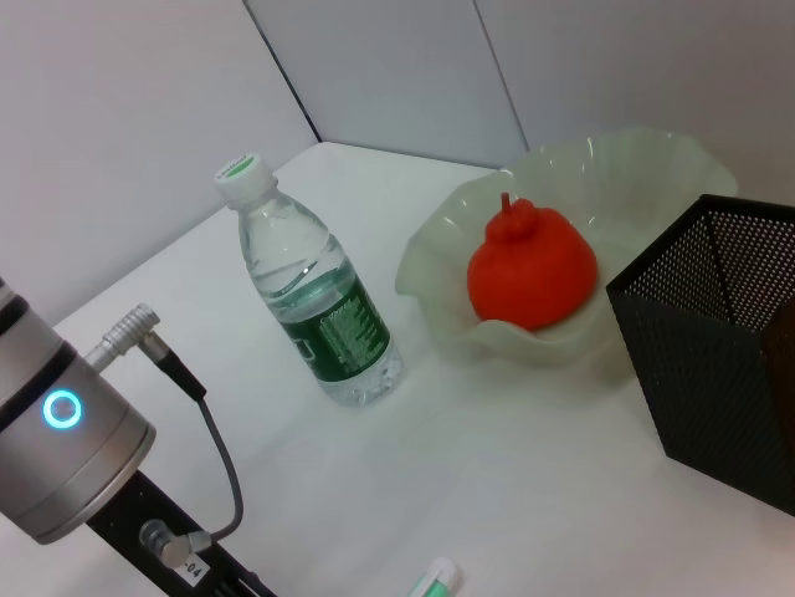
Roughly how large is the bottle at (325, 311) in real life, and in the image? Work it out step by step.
Physical size ≈ 17.8 cm
Endpoints: (234, 159), (378, 399)
Size in pixels = √((378 − 234)² + (399 − 159)²) = 280 px
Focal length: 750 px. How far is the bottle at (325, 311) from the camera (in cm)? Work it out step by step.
Distance = focal length × physical size / size in pixels = 750 × 17.8 / 280 = 47.7 cm
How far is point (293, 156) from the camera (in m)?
0.956
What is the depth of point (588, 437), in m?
0.403
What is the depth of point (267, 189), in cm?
43.6
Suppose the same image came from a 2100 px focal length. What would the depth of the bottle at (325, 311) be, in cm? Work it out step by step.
Distance = focal length × physical size / size in pixels = 2100 × 17.8 / 280 = 133.5 cm
